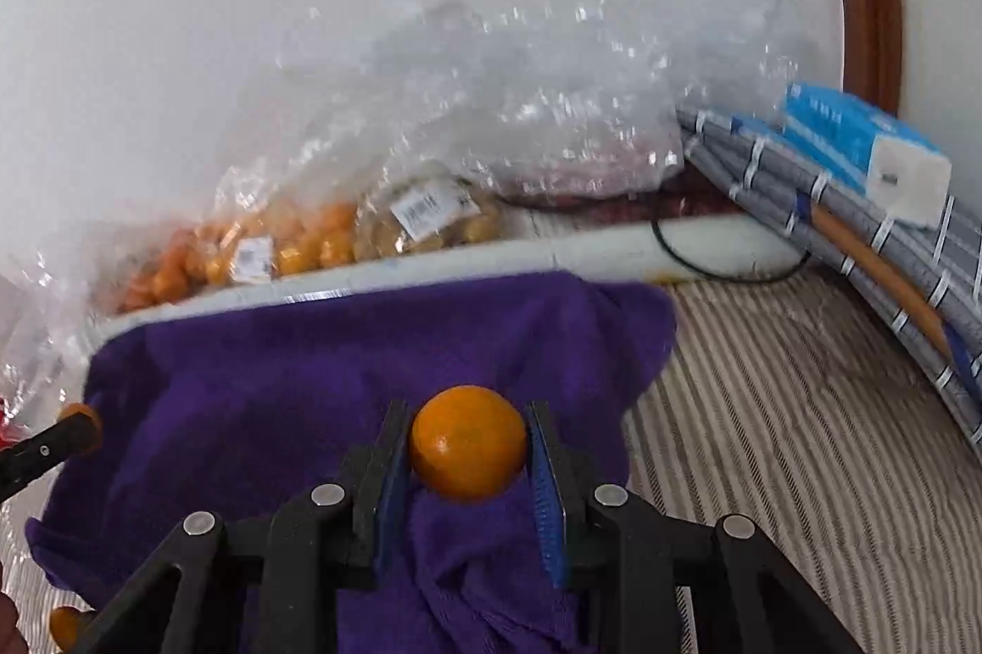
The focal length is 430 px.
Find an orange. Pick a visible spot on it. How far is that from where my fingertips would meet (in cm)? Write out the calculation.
Where the fingertips would meet: pixel (473, 422), depth ≈ 12.9 cm
Orange: pixel (466, 435), depth ≈ 10.0 cm
Ahead = object depth - fingertip depth = 10.0 - 12.9 = -2.9 cm
Right of the fingertips ≈ -0.2 cm
Down from the fingertips ≈ -0.5 cm
Distance = sqrt(ahead^2 + right^2 + down^2) = sqrt((-2.9)^2 + (-0.2)^2 + (-0.5)^2) = 2.9 cm
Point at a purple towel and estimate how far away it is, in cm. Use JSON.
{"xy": [225, 413], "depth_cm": 23.1}
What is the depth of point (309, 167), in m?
0.34
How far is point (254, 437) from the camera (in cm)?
21.4
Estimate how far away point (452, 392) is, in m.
0.11
